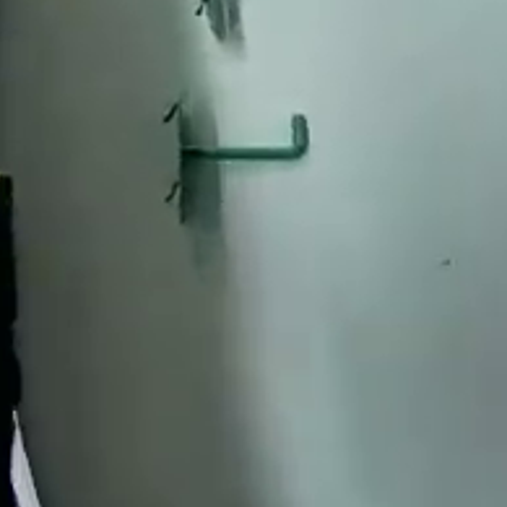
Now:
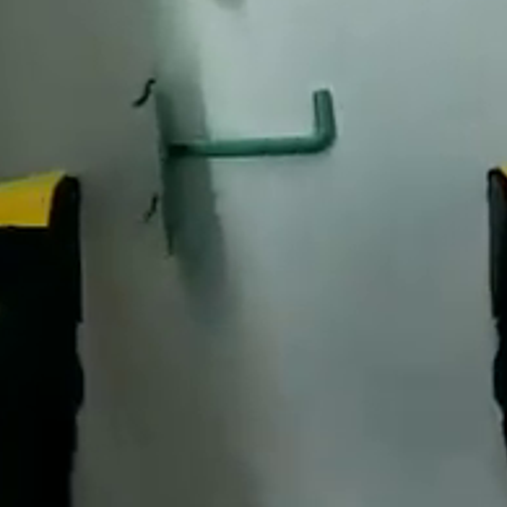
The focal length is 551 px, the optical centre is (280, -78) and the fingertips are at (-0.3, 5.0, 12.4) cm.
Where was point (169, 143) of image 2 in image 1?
[185, 148]
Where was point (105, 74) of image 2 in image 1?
[142, 102]
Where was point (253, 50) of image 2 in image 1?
[252, 85]
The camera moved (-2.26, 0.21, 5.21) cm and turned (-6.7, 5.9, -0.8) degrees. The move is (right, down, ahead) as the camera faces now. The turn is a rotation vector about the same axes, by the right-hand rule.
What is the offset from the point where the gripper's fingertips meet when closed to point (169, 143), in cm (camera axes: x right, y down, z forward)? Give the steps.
Match in image 1: (185, 148)
Lens distortion: too large to triangulate
Estimated depth ≈ 12.4 cm
Right of the camera ≈ -2.7 cm
Down from the camera ≈ 5.3 cm
From the fingertips = (right, down, depth) - fingertips = (-2.7, 5.3, 12.4) - (-0.3, 5.0, 12.4) = (-2.4, 0.3, 0.0) cm
Between the fingers? maybe
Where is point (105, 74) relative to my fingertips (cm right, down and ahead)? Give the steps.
Match in image 1: (142, 102)
Lens distortion: too large to triangulate
Estimated depth ≈ 13.1 cm
Right of the camera ≈ -4.4 cm
Down from the camera ≈ 3.8 cm
From the fingertips = (right, down, depth) - fingertips = (-4.4, 3.8, 13.1) - (-0.3, 5.0, 12.4) = (-4.1, -1.2, 0.7) cm
Between the fingers? maybe
